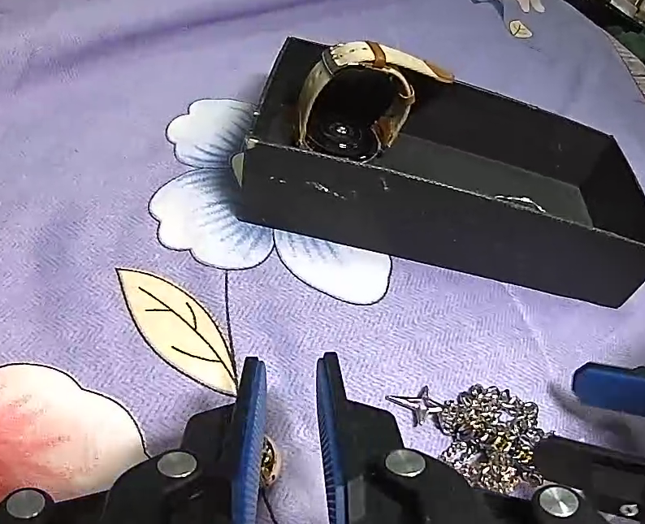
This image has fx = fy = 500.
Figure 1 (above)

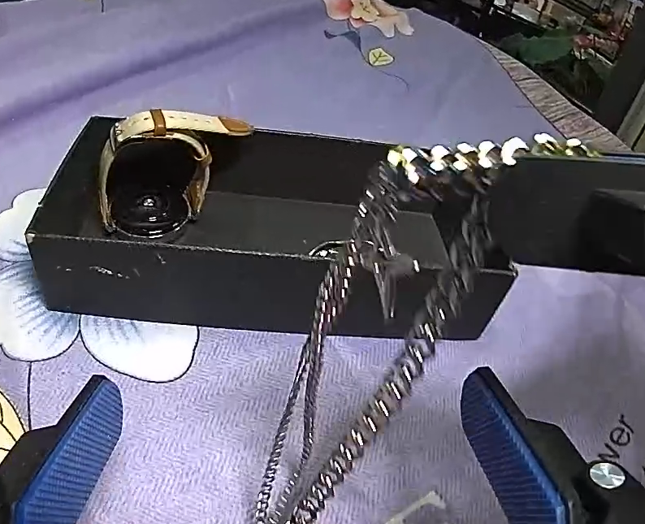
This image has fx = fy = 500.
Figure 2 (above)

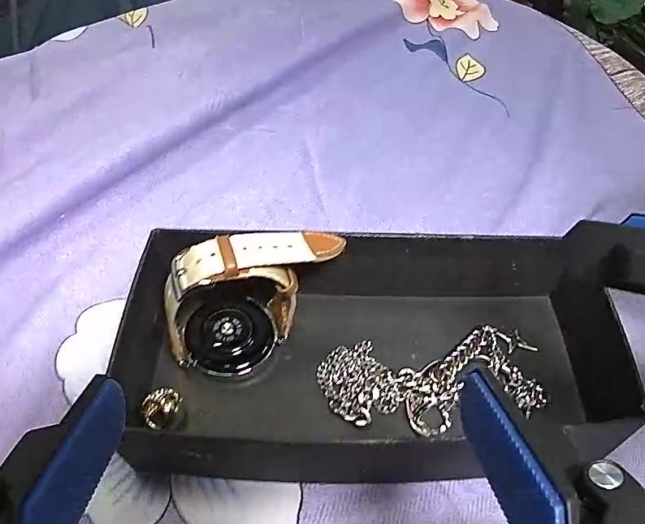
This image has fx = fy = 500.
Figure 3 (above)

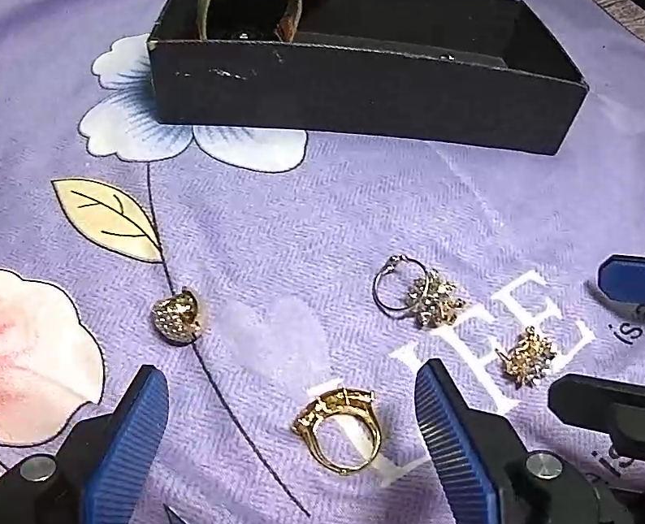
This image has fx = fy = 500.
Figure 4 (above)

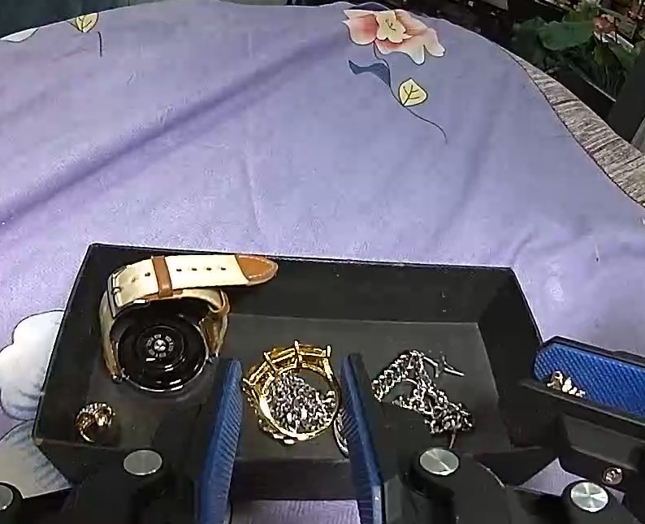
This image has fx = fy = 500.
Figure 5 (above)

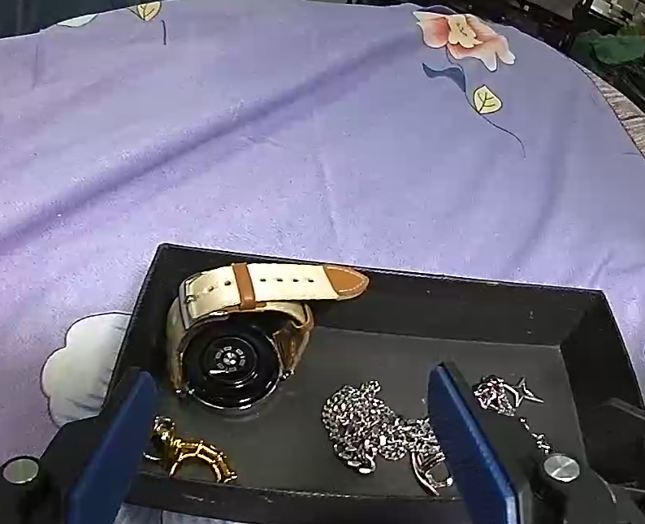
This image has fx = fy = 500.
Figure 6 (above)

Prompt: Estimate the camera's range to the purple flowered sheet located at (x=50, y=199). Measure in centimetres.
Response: 21.8cm

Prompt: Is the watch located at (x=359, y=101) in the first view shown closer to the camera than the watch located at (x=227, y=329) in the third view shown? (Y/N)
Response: N

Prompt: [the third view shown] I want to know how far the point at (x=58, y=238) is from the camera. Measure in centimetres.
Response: 24.0cm

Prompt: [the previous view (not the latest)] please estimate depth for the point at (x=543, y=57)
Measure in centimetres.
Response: 194.6cm

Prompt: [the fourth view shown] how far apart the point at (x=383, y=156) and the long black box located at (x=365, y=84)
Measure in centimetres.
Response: 3.2cm

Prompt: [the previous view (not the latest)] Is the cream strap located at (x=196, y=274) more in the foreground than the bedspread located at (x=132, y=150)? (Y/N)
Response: Y

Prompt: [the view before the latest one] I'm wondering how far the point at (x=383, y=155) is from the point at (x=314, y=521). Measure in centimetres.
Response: 25.0cm

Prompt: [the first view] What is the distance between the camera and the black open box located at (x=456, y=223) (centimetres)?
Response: 19.4cm

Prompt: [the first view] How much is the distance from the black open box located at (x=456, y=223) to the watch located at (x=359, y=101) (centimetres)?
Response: 8.9cm

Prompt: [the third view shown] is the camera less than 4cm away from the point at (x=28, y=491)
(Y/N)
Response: N

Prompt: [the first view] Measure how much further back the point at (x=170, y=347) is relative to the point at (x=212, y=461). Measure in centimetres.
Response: 7.7cm

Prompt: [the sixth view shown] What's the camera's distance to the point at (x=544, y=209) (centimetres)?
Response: 30.5cm

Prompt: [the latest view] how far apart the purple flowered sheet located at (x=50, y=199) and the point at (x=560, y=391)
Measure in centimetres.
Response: 26.4cm

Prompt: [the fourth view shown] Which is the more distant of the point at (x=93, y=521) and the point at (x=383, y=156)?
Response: The point at (x=383, y=156)

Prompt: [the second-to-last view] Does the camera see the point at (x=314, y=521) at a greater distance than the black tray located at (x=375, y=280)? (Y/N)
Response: N

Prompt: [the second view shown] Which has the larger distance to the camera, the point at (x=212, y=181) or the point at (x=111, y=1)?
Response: The point at (x=111, y=1)

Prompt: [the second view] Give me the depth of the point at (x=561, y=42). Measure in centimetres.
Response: 196.9cm

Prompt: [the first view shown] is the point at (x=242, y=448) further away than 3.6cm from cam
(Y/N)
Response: Y

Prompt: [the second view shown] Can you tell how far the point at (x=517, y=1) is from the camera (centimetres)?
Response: 351.3cm

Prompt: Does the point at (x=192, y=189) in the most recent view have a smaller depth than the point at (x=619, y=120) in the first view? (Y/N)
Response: Y

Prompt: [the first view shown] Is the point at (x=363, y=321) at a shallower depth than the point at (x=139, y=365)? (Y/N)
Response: N

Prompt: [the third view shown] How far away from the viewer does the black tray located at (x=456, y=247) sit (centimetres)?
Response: 21.1cm

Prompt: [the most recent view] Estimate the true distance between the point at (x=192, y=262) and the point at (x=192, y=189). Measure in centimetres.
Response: 8.7cm

